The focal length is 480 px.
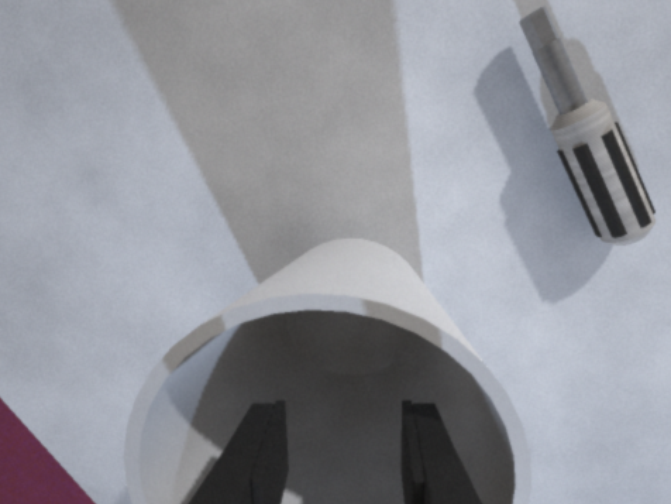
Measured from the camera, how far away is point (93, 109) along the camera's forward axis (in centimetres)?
17.0

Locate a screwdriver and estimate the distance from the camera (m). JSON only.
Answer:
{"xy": [589, 144], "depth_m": 0.141}

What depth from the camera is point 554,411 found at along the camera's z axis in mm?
183

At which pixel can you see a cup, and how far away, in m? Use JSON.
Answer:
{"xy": [327, 417], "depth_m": 0.161}

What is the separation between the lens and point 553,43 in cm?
13.8

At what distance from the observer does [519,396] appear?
18.3cm

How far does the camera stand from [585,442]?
7.30 inches

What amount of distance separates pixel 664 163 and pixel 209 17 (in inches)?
6.17

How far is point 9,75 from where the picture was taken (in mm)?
169

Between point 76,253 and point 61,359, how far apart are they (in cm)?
4.6

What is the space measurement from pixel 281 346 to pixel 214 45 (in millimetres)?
103

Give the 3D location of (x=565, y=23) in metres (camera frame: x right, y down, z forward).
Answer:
(0.072, -0.071, 0.148)

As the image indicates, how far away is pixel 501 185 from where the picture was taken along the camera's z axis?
16.3 centimetres

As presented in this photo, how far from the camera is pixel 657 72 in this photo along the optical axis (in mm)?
149

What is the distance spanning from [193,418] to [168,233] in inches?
3.23

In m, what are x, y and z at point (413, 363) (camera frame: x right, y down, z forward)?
(0.027, 0.039, 0.167)
